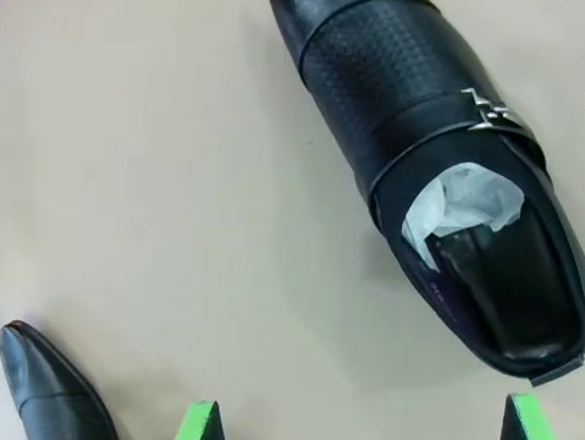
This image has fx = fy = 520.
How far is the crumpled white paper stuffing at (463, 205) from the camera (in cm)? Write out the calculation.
Real size ≈ 5.2 cm
Edges: (407, 241), (506, 179)
Apparent size = √((506 − 407)² + (241 − 179)²) = 117 px
Depth = focal length × real size ÷ apparent size = 520 × 5.2 ÷ 117 = 23.1 cm
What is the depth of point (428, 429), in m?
0.33
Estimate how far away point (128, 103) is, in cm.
33.3
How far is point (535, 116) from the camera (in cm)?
27.9
